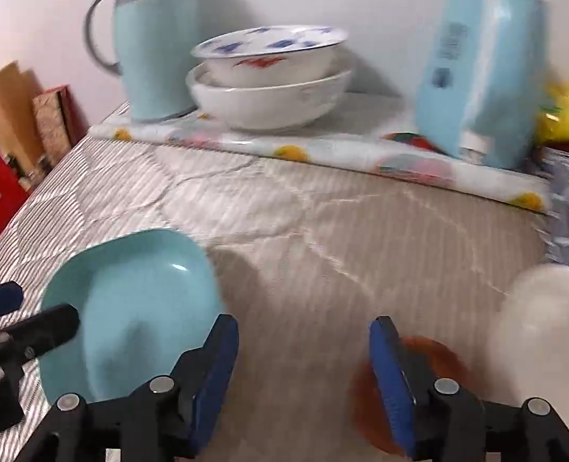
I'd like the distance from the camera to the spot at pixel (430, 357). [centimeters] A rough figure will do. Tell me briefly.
The distance from the camera to the spot at pixel (430, 357) is 17 centimeters.

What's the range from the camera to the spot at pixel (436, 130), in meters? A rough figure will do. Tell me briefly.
Along the camera's viewing axis, the spot at pixel (436, 130) is 0.31 meters out.

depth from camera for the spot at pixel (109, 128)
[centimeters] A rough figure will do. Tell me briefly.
The spot at pixel (109, 128) sits 41 centimeters from the camera.

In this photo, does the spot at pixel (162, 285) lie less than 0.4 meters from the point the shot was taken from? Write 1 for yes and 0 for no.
1

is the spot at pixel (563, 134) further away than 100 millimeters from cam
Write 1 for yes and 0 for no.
1

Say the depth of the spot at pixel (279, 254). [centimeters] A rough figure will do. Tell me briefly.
The spot at pixel (279, 254) appears at a camera distance of 26 centimeters.

